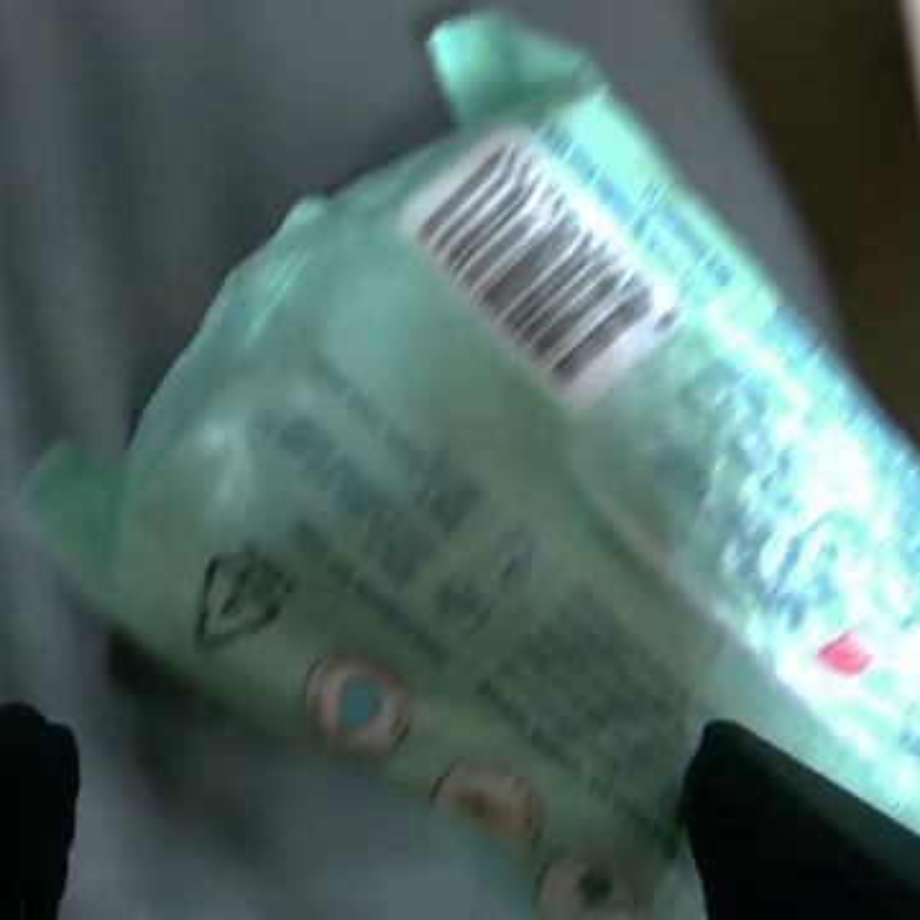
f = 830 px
- tool-frame move to the teal packet at pixel (517, 520) (mm; count right and up and forward as positive): [+17, +27, +8]
